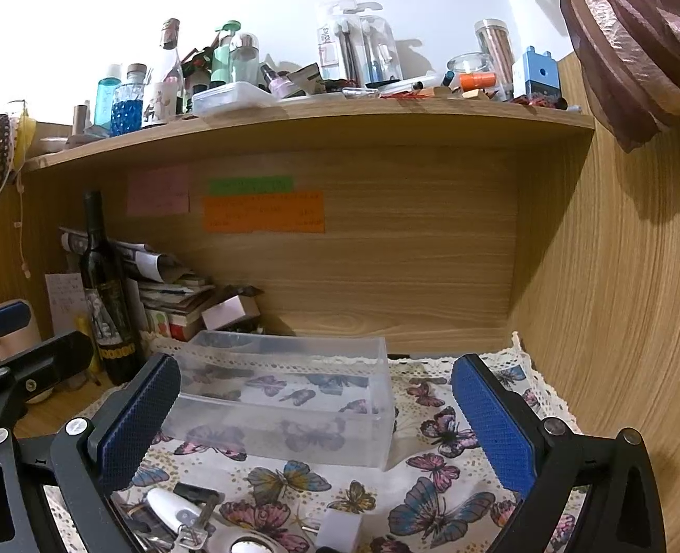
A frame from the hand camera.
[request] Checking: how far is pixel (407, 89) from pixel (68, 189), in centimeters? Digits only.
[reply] 57.6
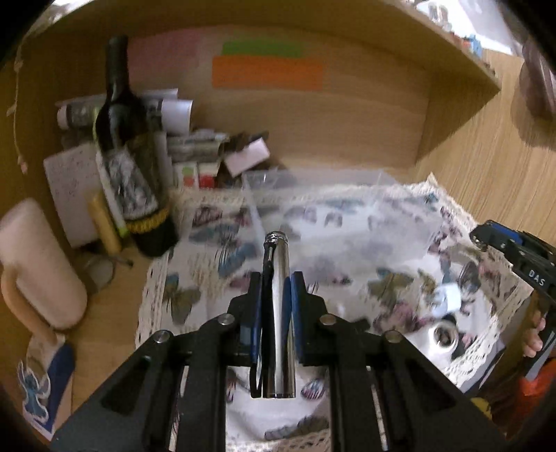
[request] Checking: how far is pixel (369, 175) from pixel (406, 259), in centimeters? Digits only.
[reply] 16.6
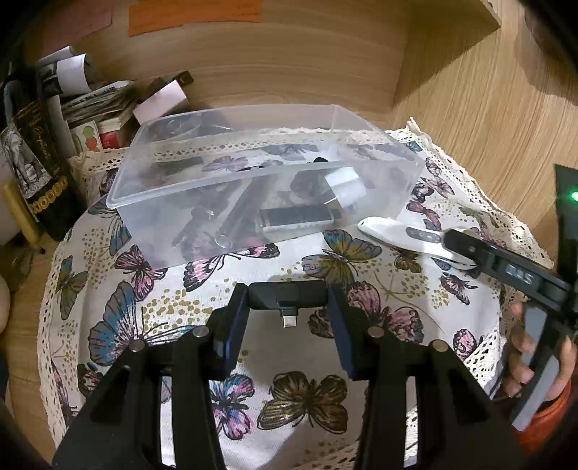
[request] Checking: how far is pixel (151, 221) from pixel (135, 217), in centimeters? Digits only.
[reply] 1.1
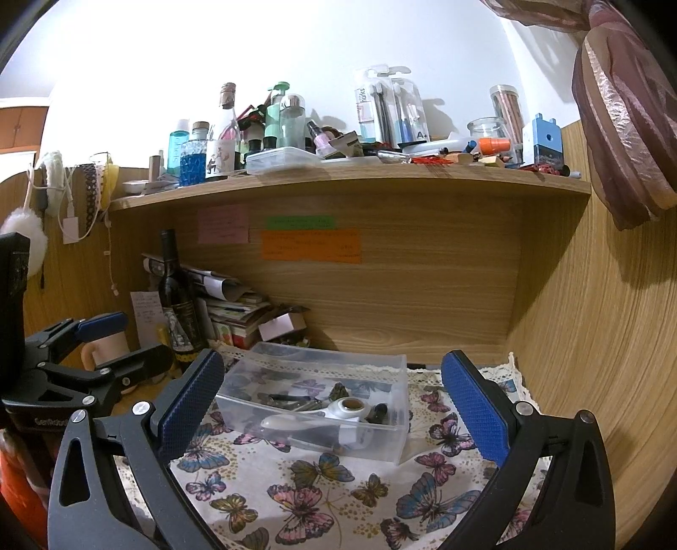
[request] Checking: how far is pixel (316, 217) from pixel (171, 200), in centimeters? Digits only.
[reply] 26.7
